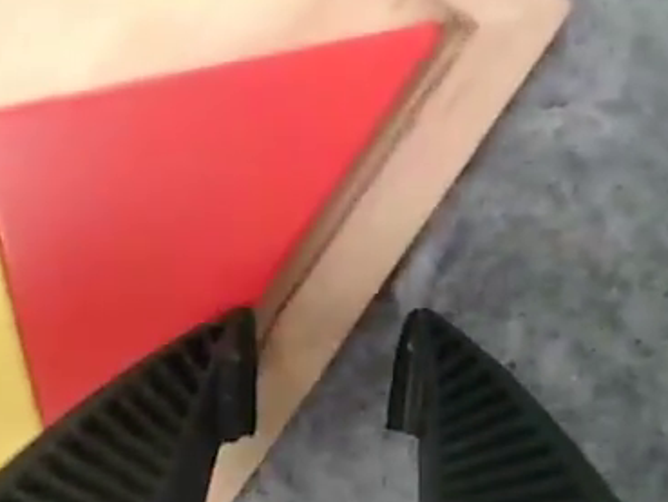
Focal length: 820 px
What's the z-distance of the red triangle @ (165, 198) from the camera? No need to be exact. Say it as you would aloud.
fourteen centimetres
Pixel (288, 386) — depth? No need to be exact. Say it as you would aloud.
fourteen centimetres
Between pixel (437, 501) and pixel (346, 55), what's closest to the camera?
pixel (437, 501)
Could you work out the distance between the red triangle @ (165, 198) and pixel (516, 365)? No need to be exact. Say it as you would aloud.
seven centimetres
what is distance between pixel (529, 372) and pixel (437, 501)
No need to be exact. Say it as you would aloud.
six centimetres
